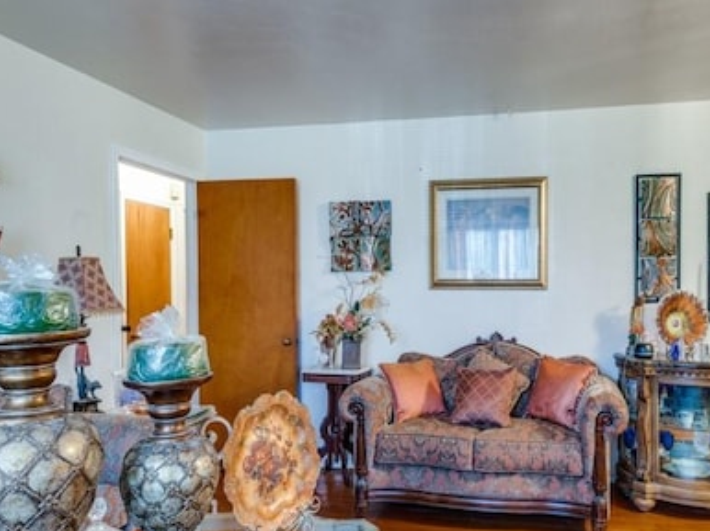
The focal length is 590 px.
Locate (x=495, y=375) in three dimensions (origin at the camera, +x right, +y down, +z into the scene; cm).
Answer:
(83, 65, 332)

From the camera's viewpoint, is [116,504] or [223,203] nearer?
[116,504]

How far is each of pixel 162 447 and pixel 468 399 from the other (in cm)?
230

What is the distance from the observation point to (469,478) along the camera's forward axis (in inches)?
119

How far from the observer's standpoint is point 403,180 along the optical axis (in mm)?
4142

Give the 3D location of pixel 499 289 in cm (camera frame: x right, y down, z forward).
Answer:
(99, 17, 390)

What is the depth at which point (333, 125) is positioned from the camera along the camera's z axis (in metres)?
4.29

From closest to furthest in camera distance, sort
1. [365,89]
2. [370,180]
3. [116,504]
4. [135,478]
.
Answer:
1. [135,478]
2. [116,504]
3. [365,89]
4. [370,180]

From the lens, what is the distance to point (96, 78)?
11.4 ft

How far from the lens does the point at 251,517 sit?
1.68m

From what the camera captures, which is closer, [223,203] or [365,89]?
[365,89]

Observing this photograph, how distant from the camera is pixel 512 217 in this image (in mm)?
3900

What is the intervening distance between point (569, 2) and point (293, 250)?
2.47 metres

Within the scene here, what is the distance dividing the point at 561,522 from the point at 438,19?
2653 millimetres

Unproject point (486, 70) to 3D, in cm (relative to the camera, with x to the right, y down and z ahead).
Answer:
(72, -104, 317)

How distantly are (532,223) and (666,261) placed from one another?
88 cm

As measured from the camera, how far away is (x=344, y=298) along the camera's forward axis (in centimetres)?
423

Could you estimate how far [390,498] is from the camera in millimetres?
3157

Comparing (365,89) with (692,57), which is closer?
(692,57)

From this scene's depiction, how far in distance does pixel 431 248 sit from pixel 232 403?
1.81 m

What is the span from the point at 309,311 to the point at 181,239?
1.79 m

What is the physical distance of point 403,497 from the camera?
10.3ft

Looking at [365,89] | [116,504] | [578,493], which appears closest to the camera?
[116,504]
